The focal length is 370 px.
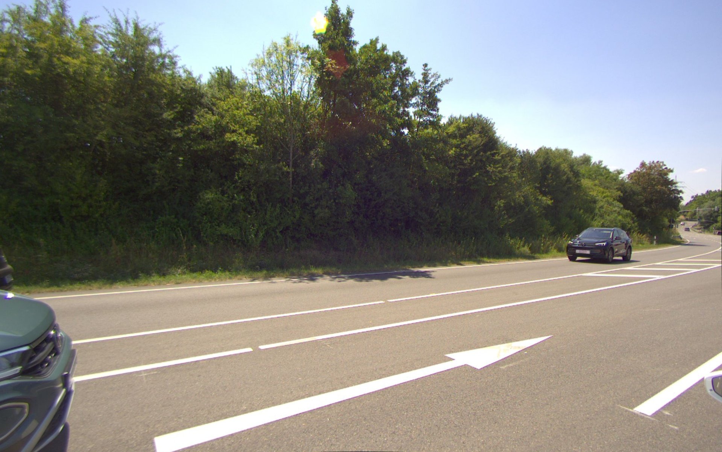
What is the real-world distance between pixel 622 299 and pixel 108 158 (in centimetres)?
1531

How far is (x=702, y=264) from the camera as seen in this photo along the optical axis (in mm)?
15909

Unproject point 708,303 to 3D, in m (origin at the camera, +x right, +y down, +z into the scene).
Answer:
(6.99, 1.45, 7.50)

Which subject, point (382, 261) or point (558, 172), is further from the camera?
point (558, 172)

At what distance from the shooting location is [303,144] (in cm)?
1638

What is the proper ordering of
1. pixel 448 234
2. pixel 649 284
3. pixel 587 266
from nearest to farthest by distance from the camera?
pixel 649 284 → pixel 587 266 → pixel 448 234

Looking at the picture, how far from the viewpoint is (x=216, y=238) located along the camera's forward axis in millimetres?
13158

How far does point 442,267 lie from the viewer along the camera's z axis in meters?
13.2

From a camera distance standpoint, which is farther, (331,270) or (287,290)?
(331,270)

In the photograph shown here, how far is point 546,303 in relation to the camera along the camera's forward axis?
7.21m

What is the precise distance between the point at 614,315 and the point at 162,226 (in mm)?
12590

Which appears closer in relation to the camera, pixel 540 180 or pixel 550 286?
pixel 550 286

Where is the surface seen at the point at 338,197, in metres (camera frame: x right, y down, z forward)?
(-1.00, -1.19, 14.82)

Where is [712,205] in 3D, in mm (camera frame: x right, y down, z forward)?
(74900, -4919, 79665)

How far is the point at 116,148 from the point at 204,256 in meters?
4.18

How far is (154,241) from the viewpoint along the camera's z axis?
38.7 feet

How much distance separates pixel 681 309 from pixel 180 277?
10987 mm

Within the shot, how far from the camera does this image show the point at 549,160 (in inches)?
1190

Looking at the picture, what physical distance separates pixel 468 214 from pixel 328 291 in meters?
15.5

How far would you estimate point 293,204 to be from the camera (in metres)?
14.5

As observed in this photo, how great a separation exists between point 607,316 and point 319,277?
21.6 feet

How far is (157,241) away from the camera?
38.9 feet

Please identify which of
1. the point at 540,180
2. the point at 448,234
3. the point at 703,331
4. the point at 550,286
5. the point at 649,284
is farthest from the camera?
the point at 540,180
